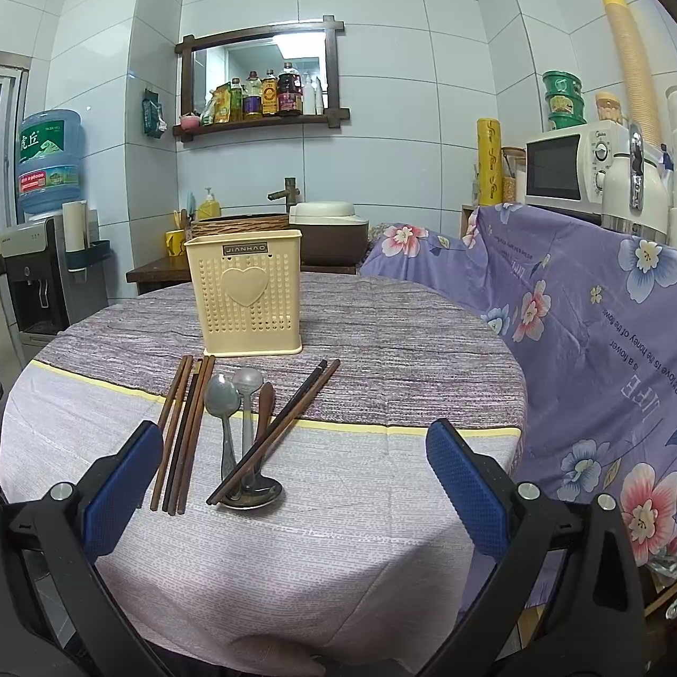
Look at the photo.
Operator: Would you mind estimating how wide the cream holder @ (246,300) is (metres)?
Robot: Approximately 0.129 m.
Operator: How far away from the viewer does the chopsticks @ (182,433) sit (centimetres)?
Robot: Approximately 28.1 cm.
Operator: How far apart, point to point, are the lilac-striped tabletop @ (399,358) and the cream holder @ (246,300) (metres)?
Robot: Approximately 0.206 m.
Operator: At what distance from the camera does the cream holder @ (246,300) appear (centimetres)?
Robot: Approximately 39.9 cm.
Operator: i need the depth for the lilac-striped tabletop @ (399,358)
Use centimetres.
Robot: Approximately 40.0 cm.
